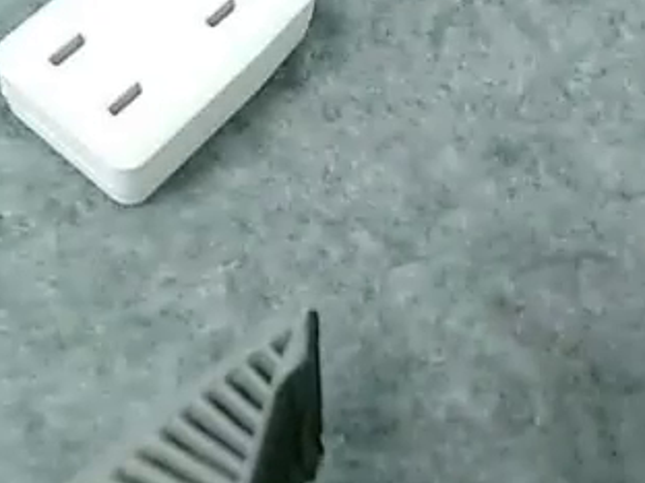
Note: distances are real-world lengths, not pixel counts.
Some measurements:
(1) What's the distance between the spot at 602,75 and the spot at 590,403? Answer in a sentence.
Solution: The 3D distance between the spot at 602,75 and the spot at 590,403 comes to 5.5 centimetres.
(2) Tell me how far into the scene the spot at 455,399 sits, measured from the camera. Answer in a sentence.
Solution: The spot at 455,399 appears at a camera distance of 14.2 centimetres.
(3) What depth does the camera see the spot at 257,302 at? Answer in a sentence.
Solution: In camera coordinates, the spot at 257,302 has a depth of 14.0 centimetres.
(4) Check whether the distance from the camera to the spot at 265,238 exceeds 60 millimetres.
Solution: yes
